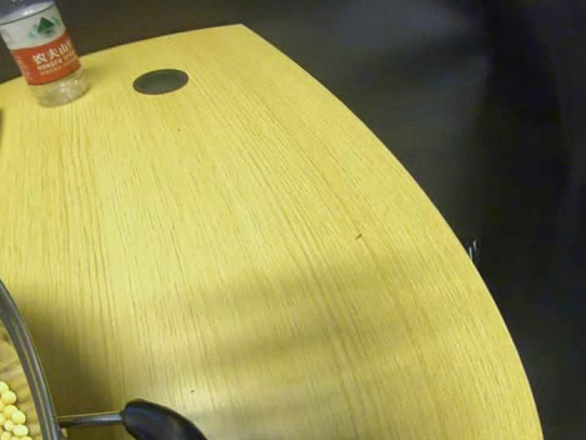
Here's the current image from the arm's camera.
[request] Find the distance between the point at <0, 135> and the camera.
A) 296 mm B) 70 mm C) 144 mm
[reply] A) 296 mm
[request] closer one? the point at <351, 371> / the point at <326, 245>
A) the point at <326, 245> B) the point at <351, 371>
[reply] B) the point at <351, 371>
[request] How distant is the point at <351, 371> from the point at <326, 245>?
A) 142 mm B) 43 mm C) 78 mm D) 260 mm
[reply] C) 78 mm
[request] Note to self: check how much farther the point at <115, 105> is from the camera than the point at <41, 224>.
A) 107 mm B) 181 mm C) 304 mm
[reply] A) 107 mm
